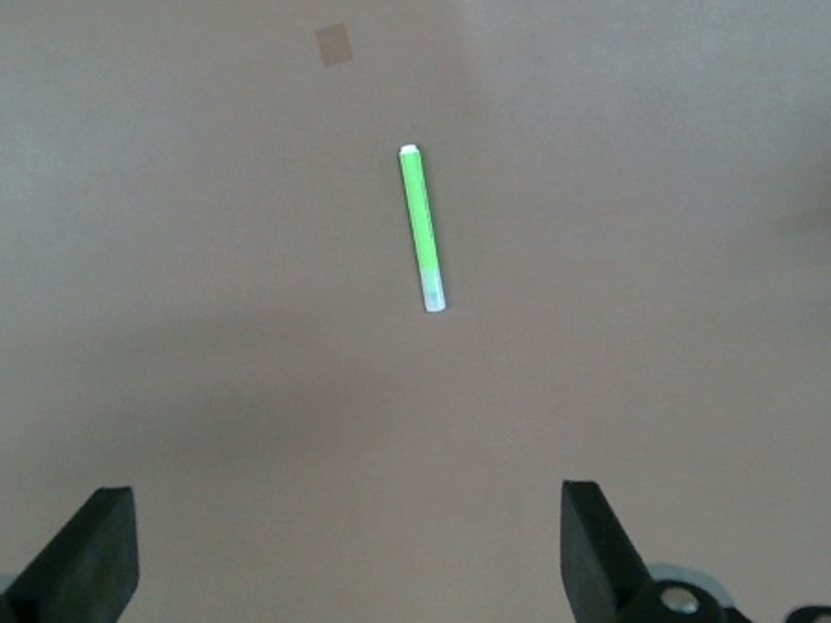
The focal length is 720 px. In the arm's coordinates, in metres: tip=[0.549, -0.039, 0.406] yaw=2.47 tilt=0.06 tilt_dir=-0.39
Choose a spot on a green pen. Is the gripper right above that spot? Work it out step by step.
Green pen: at (410, 156)
Where the gripper would land: (414, 249)
Gap right in the picture ≈ -0.002 m
Gap up in the picture ≈ 0.074 m
Picture right, in the arm's axes = (cos(yaw), sin(yaw)) = (cos(2.47), sin(2.47)) = (-0.783, 0.622)
Picture up, in the arm's axes = (-sin(yaw), cos(yaw)) = (-0.622, -0.783)
Move = gap right × picture right + gap up × picture up = -0.002 × (-0.783, 0.622) + 0.074 × (-0.622, -0.783) = (-0.044, -0.059) m
Goal = tip + move = (0.549, -0.039) + (-0.044, -0.059) = (0.505, -0.098) m
Distance to move = √((-0.044)² + (-0.059)²) = 0.074 m
Lined up (within 0.02 m)? 0.074 ≥ 0.02, so no
